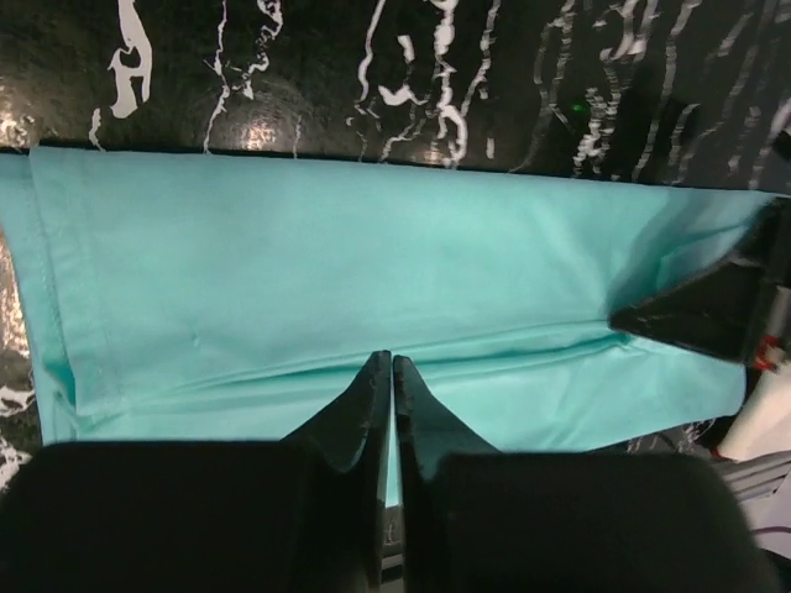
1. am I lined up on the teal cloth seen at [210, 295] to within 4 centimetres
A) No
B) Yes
A
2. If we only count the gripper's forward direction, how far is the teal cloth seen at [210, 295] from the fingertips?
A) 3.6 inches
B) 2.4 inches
B
